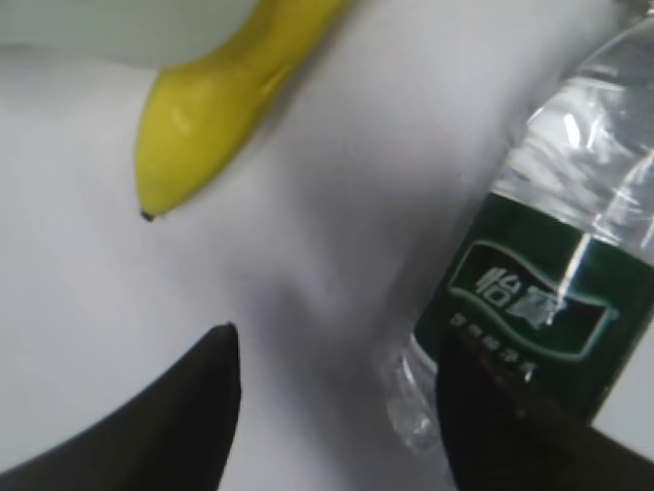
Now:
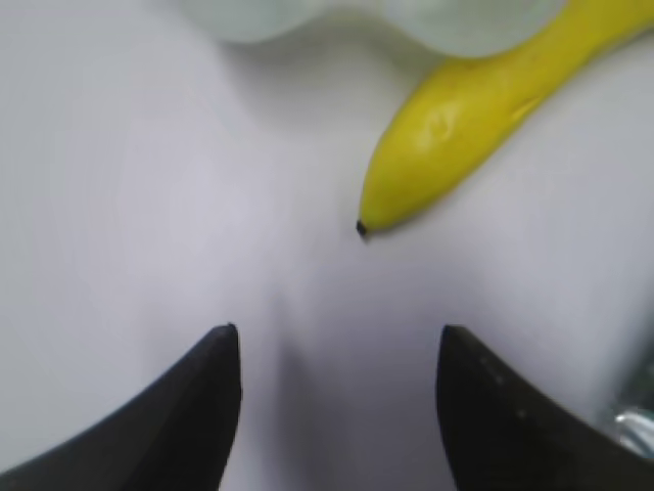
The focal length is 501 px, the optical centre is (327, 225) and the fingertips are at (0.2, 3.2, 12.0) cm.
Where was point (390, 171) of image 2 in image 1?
[149, 169]
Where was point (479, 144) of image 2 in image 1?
[236, 124]
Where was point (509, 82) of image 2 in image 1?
[243, 64]
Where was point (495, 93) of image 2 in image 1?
[230, 80]
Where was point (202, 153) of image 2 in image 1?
out of view
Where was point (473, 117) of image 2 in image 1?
[215, 104]
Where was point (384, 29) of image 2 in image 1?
out of view
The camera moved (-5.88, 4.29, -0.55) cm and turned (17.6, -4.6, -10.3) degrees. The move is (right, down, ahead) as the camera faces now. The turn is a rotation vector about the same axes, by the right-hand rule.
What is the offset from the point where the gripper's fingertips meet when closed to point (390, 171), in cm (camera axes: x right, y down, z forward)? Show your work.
In image 1: (149, 169)
Lens distortion: small
Without the rotation = (149, 169) rotated by (-17.6, 4.6, 10.3) degrees = (191, 296)
Disparity in x = 191 - 390 = -199 px
Pixels from centre = 191 - 327 = -136 px
Depth = (focal length · move right - pixels from centre · move ahead) / disparity = (501 · (-5.88) - (-136) · (-0.55)) / (-199) = (-2945.88 - 74.8) / (-199) = -3020.68 / (-199) = 15.2 cm
Right of the camera = (x - centre x) · depth / focal length = (390 - 327) · 15.2 / 501 = 1.9 cm
Down from the camera = (y - centre y) · depth / focal length = (171 - 225) · 15.2 / 501 = -1.6 cm
Offset = (right, down, depth) - fingertips = (1.9, -1.6, 15.2) - (0.2, 3.2, 12.0) = (1.7, -4.8, 3.2) cm
Would the fingertips close on that exact spot? no
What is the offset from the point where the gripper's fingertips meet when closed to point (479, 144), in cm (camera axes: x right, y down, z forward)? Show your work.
In image 1: (236, 124)
Lens distortion: small
Without the rotation = (236, 124) rotated by (-17.6, 4.6, 10.3) degrees = (284, 268)
Disparity in x = 284 - 479 = -195 px
Pixels from centre = 284 - 327 = -43 px
Depth = (focal length · move right - pixels from centre · move ahead) / disparity = (501 · (-5.88) - (-43) · (-0.55)) / (-195) = (-2945.88 - 23.65) / (-195) = -2969.53 / (-195) = 15.2 cm
Right of the camera = (x - centre x) · depth / focal length = (479 - 327) · 15.2 / 501 = 4.6 cm
Down from the camera = (y - centre y) · depth / focal length = (144 - 225) · 15.2 / 501 = -2.5 cm
Offset = (right, down, depth) - fingertips = (4.6, -2.5, 15.2) - (0.2, 3.2, 12.0) = (4.4, -5.7, 3.2) cm
Would the fingertips close on that exact spot? no
